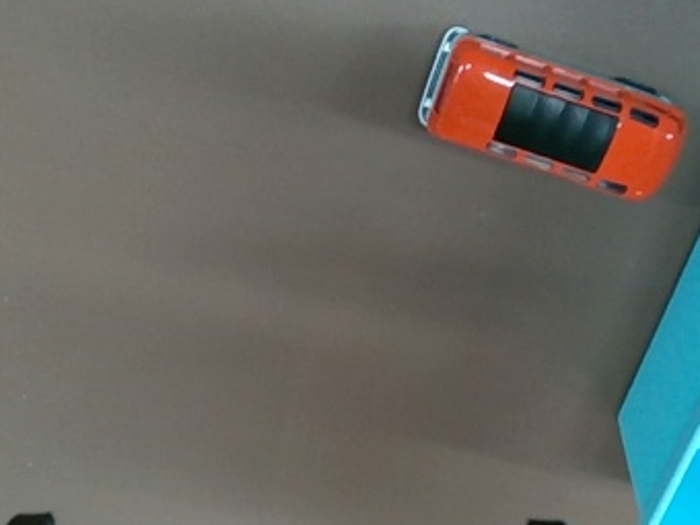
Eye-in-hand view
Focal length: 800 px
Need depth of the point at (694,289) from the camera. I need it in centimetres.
40.0 cm.
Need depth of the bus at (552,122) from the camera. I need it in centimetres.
35.2 cm.
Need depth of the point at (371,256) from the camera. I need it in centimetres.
44.4 cm.
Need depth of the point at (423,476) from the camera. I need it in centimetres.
49.6 cm.
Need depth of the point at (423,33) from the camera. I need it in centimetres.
39.8 cm.
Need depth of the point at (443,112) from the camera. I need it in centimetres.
36.0 cm.
